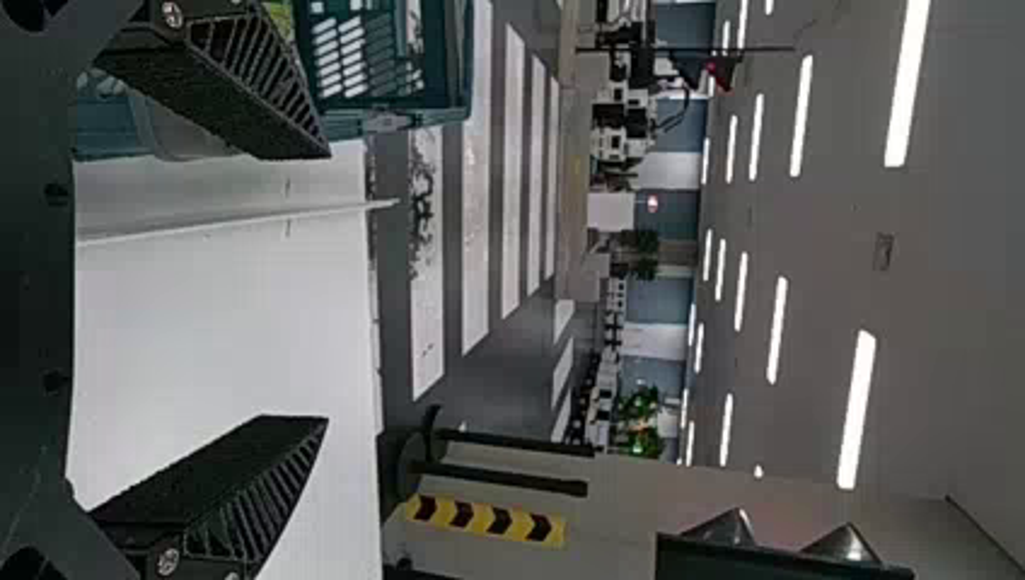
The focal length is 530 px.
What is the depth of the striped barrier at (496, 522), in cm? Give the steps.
True span ≈ 77.9 cm
Opposite edges: (406, 507), (563, 534)
Span in the image = sqrt((563 - 406)^2 + (534 - 507)^2) = 159 px
Depth = focal length * true span / span in the image = 530 * 77.9 / 159 = 259.7 cm
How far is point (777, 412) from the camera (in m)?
5.79
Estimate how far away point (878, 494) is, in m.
2.73
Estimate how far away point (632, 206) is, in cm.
881.1
